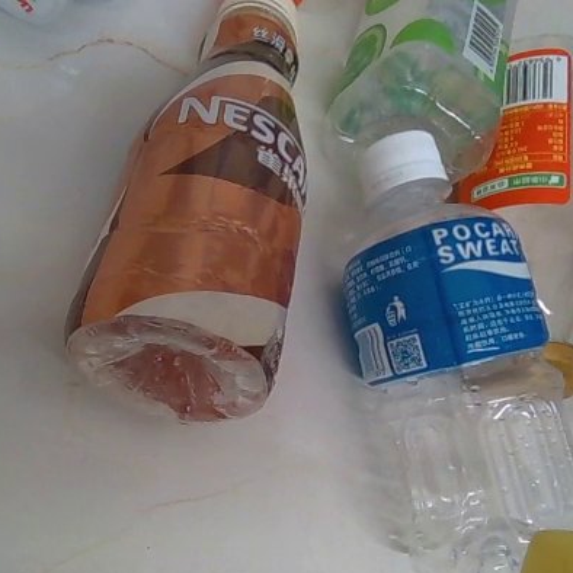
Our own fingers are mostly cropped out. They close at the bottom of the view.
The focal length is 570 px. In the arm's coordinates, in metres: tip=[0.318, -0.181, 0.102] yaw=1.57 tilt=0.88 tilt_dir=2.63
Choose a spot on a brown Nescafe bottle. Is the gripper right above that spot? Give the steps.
Brown Nescafe bottle: at (178, 311)
Going straight down, the gripper lands at: (85, 543)
Offset right in the picture ≈ -0.001 m
Offset up in the picture ≈ 0.051 m
Picture right, in the arm's axes = (cos(yaw), sin(yaw)) = (cos(1.57), sin(1.57)) = (0.001, 1.000)
Picture up, in the arm's axes = (-sin(yaw), cos(yaw)) = (-1.000, 0.001)
Move = offset right × picture right + offset up × picture up = -0.001 × (0.001, 1.000) + 0.051 × (-1.000, 0.001) = (-0.051, -0.001) m
New position = tip + move = (0.318, -0.181) + (-0.051, -0.001) = (0.267, -0.182) m
Distance to move = √((-0.051)² + (-0.001)²) = 0.051 m
Lined up (within 0.02 m)? 0.051 ≥ 0.02, so no
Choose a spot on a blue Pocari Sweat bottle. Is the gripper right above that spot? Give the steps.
Blue Pocari Sweat bottle: at (447, 323)
Going straight down, the gripper lands at: (85, 543)
Offset right in the picture ≈ 0.098 m
Offset up in the picture ≈ 0.067 m
Picture right, in the arm's axes = (cos(yaw), sin(yaw)) = (cos(1.57), sin(1.57)) = (0.001, 1.000)
Picture up, in the arm's axes = (-sin(yaw), cos(yaw)) = (-1.000, 0.001)
Move = offset right × picture right + offset up × picture up = 0.098 × (0.001, 1.000) + 0.067 × (-1.000, 0.001) = (-0.067, 0.098) m
New position = tip + move = (0.318, -0.181) + (-0.067, 0.098) = (0.251, -0.083) m
Distance to move = √((-0.067)² + 0.098²) = 0.119 m
Lined up (within 0.02 m)? 0.119 ≥ 0.02, so no
